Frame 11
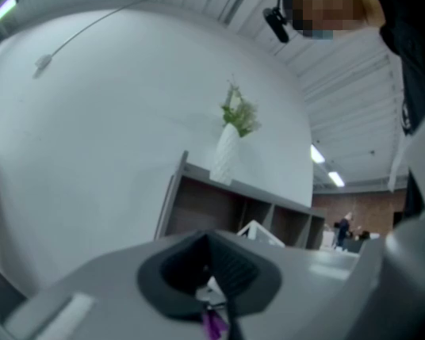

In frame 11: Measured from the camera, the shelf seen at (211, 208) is 41.5 centimetres away.
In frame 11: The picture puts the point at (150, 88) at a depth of 37.9 centimetres.
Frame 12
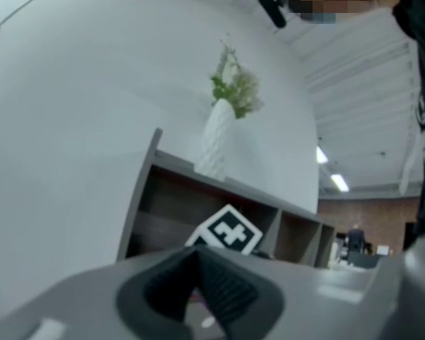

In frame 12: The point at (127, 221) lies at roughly 15.6 centimetres from the camera.
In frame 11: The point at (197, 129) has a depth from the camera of 43.4 centimetres.
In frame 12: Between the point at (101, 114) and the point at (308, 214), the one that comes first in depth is the point at (101, 114).
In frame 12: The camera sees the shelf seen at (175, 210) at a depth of 32.2 centimetres.
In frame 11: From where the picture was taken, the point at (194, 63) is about 48.5 centimetres away.
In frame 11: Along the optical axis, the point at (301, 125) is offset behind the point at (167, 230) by 49.3 centimetres.
